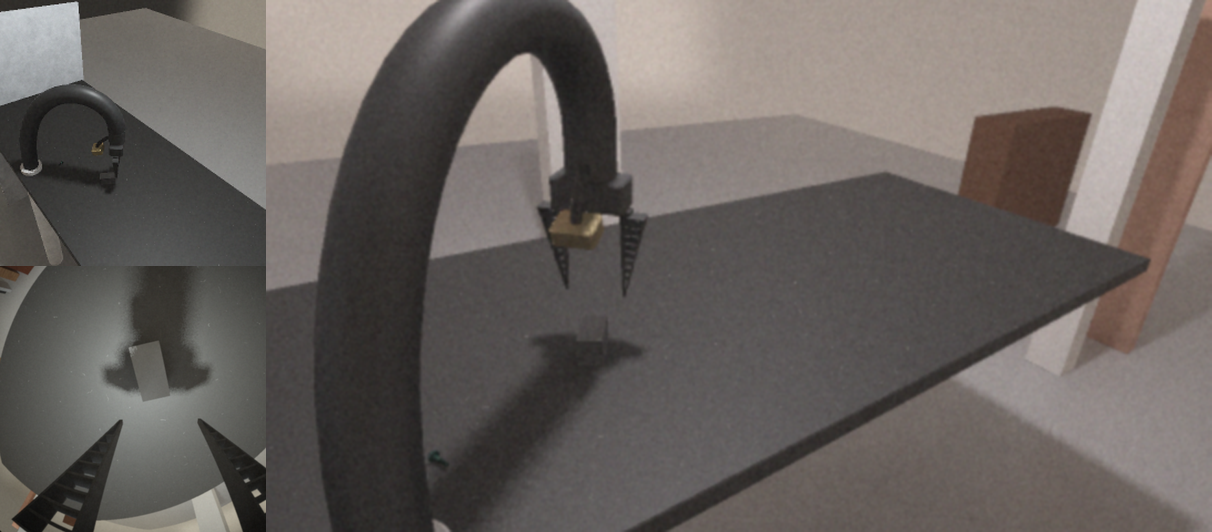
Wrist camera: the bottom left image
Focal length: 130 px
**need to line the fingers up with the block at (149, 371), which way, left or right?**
With respect to the fingers, the block at (149, 371) is located on the left.

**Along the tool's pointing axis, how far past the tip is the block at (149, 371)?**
Depth-wise, along the approach, the block at (149, 371) lies in front of the fingers by 27 millimetres.

